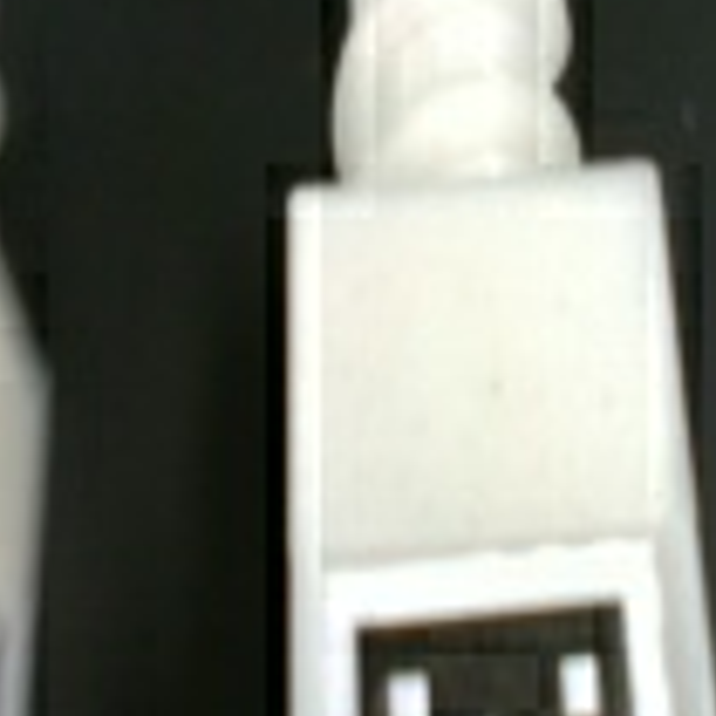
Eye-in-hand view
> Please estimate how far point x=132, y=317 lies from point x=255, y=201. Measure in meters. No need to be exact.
0.02
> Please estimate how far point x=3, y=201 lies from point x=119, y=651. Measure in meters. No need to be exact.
0.04
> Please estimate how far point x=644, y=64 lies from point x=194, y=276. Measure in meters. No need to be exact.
0.06
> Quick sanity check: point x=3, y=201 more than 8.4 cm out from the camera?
Yes.
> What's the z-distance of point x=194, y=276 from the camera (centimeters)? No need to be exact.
14
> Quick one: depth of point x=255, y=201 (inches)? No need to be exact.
6
